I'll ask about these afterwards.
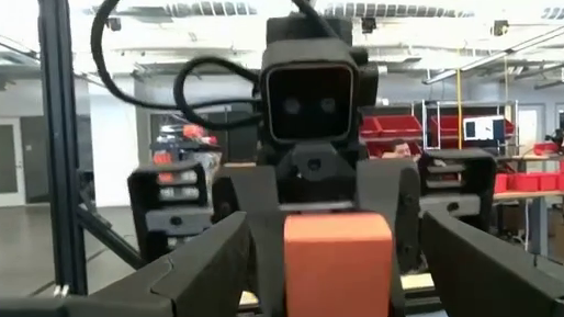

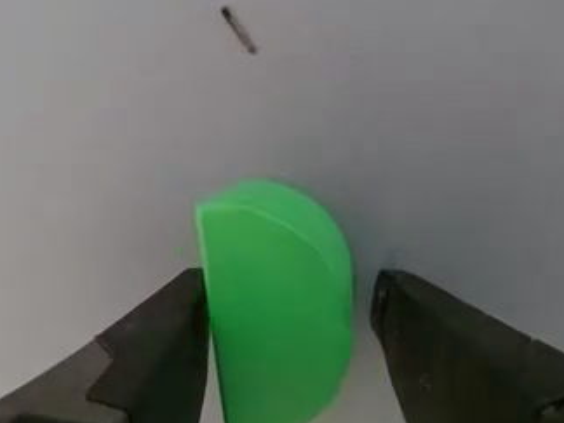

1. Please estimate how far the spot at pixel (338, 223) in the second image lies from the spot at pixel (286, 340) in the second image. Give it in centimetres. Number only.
2.6
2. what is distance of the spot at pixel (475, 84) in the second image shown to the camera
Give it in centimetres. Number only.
9.9
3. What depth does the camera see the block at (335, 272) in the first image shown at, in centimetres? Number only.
10.0
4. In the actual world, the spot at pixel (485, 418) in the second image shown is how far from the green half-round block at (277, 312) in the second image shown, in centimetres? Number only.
3.3
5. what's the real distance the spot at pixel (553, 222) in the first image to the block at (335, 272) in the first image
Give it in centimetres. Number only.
398.2
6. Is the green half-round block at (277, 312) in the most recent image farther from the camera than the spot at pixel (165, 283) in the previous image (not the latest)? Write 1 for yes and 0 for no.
1
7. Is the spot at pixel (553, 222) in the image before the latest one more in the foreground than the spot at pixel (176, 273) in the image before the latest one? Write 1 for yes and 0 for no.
0
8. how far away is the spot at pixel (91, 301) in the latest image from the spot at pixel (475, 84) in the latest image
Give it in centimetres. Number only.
8.4
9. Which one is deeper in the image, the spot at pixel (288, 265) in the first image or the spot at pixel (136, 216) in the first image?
spot at pixel (136, 216) in the first image
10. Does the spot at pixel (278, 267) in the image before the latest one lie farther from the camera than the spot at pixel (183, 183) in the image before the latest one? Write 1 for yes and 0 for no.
0
